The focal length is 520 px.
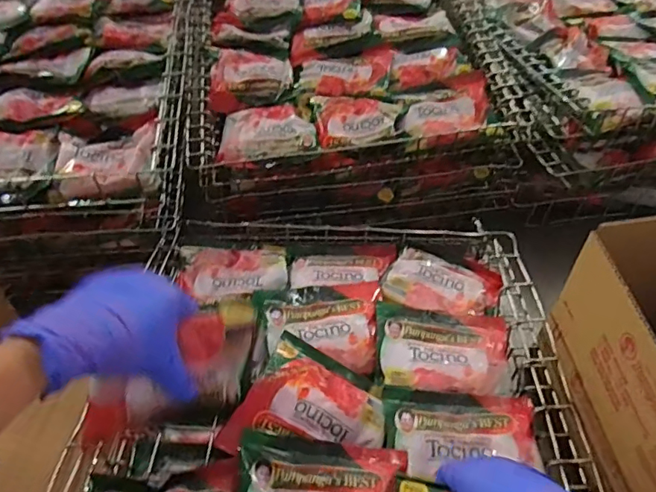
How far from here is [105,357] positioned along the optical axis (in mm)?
353

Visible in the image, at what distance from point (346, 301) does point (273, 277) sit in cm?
10.2

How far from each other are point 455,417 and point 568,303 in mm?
173

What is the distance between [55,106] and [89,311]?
451 millimetres

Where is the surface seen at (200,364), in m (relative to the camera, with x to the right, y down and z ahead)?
(-0.111, 0.103, 0.447)

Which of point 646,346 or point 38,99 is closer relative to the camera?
point 646,346

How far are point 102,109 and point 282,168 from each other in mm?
256

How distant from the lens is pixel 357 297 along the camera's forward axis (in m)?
0.610

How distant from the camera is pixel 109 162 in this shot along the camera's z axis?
0.638 metres

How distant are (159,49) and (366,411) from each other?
63.1 centimetres

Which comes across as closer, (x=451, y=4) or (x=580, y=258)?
(x=580, y=258)

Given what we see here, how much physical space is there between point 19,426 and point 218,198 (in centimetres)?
35.9

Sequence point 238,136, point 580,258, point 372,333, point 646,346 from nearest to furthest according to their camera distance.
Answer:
point 646,346 → point 580,258 → point 372,333 → point 238,136

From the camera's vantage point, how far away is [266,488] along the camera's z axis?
0.439 meters

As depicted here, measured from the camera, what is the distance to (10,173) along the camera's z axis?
0.623 meters

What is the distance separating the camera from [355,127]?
723 mm

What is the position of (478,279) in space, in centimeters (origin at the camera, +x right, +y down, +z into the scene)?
(18.8, 4.1, 64.2)

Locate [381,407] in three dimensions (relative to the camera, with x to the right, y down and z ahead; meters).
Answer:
(0.053, 0.162, 0.516)

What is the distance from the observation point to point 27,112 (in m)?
0.691

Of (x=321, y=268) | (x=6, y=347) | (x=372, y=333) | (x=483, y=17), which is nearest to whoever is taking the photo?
(x=6, y=347)

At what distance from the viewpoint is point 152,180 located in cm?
60.7

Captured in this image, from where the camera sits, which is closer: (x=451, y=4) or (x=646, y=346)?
(x=646, y=346)

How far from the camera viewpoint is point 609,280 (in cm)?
45.6
